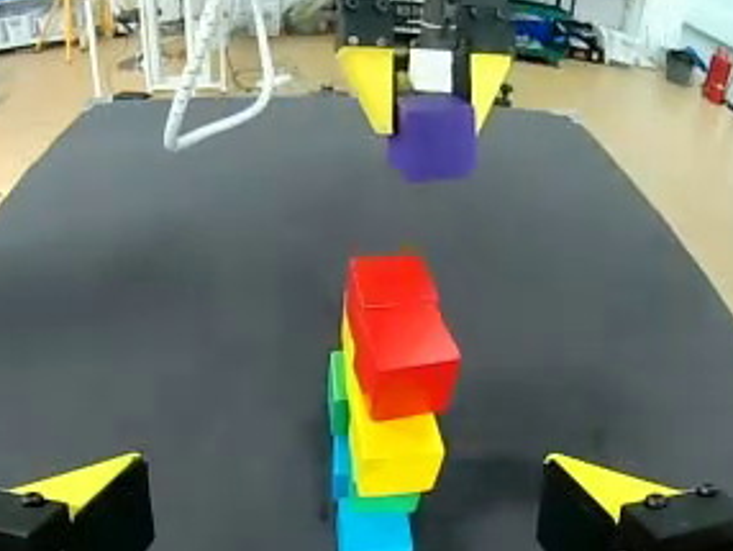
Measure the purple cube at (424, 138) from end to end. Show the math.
Physical size ≈ 3.5 cm
Endpoints: (390, 138), (475, 138)
Size in pixels = 475 − 390 = 85 px
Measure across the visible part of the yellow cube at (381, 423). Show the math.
Physical size ≈ 3.3 cm
Endpoints: (348, 425), (435, 420)
Size in pixels = √((435 − 348)² + (425 − 420)²) = 87 px
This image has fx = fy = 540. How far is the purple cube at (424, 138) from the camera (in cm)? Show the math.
Depth = focal length × physical size / size in pixels = 540 × 3.5 / 85 = 22.2 cm
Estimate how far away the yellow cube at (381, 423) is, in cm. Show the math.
Depth = focal length × physical size / size in pixels = 540 × 3.3 / 87 = 20.5 cm
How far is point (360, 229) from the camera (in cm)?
45.2
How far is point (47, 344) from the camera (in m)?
0.32
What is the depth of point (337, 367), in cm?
26.4
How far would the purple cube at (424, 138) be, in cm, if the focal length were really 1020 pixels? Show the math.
Depth = focal length × physical size / size in pixels = 1020 × 3.5 / 85 = 42.0 cm
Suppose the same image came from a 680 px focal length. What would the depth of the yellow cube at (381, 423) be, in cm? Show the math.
Depth = focal length × physical size / size in pixels = 680 × 3.3 / 87 = 25.8 cm
